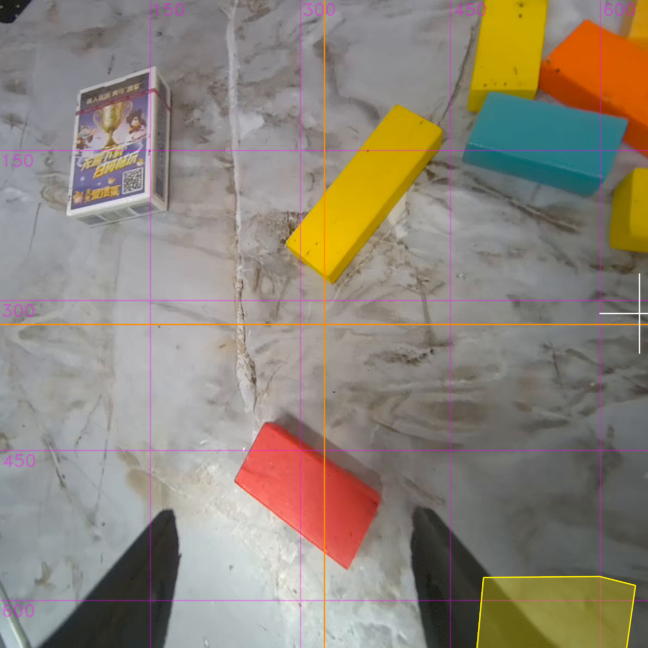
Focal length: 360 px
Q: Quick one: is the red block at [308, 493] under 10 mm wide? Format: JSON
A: {"answer": false}
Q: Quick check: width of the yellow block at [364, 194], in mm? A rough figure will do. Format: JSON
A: {"answer_mm": 31}
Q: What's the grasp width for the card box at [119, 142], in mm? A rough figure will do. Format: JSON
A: {"answer_mm": 65}
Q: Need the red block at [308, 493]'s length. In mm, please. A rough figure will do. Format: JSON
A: {"answer_mm": 59}
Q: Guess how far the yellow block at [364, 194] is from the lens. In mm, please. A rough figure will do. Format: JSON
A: {"answer_mm": 183}
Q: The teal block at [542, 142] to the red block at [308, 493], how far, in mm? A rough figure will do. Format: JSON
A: {"answer_mm": 182}
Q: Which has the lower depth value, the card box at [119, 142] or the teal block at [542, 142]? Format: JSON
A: {"answer": "teal block"}
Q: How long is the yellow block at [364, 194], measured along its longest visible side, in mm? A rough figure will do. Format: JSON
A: {"answer_mm": 91}
